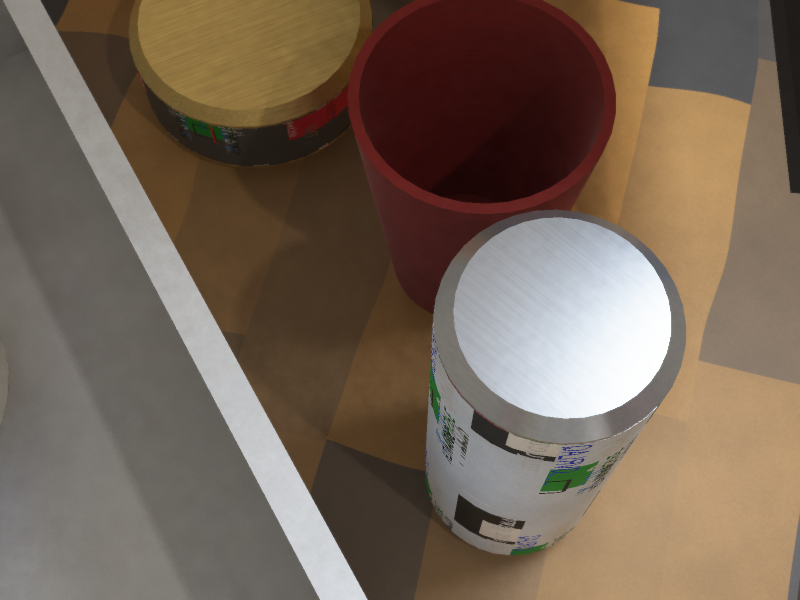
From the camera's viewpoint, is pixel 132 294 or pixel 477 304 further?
pixel 132 294

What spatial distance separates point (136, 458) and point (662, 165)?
0.21 meters

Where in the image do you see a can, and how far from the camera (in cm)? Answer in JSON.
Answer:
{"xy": [543, 373], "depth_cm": 22.1}

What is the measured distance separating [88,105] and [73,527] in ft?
0.47

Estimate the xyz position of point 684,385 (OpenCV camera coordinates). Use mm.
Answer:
(94, 28, 361)

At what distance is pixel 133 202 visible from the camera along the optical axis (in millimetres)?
253

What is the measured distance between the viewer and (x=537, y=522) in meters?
0.29

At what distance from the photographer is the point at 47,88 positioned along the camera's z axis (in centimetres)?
40.5

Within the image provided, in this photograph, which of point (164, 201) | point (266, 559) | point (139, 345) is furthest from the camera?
point (164, 201)

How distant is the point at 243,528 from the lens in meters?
0.34

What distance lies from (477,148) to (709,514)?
0.14 meters

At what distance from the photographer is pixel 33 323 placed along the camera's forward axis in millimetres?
368

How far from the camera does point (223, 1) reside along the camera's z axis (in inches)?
14.97

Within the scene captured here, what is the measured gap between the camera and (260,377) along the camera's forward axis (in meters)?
0.36

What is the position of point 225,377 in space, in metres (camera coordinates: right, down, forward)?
(-0.038, 0.017, 0.236)

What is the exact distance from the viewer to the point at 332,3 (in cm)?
38.0

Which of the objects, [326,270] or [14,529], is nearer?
[14,529]

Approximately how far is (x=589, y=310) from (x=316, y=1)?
0.20m
